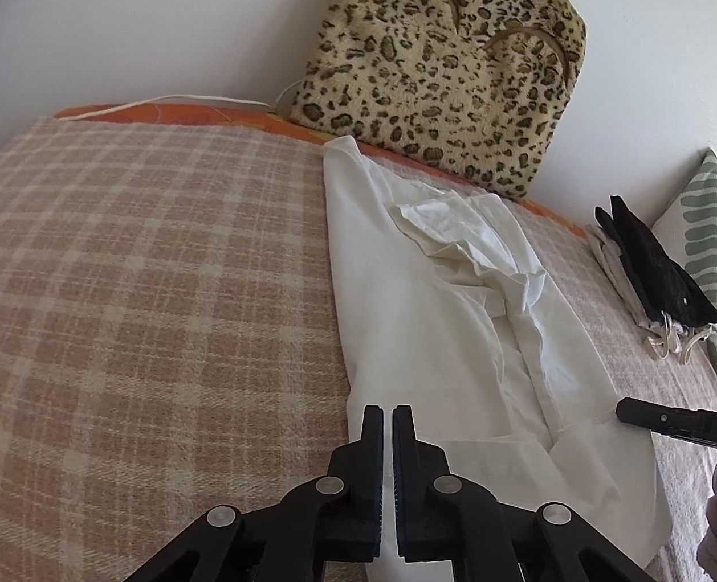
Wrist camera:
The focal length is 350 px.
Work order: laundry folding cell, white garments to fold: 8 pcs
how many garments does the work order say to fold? The work order says to fold 8 pcs.
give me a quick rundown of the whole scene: A white garment is laid out on a checked pinkish-brown bedspread, with a leopard-print fuzzy item behind it. A small pile of black and beige fabric and part of a green-patterned pillow are on the right. Black gripper jaws come in from the bottom, and another black tool tip touches the garment from the right.
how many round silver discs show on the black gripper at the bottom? Four
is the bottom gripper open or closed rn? Nearly closed, just a thin gap
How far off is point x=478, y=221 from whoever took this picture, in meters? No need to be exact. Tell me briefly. Point x=478, y=221 is at a depth of 0.30 metres.
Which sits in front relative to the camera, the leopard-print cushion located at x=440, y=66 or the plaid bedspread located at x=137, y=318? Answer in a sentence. Of the leopard-print cushion located at x=440, y=66 and the plaid bedspread located at x=137, y=318, the shallower in depth is the plaid bedspread.
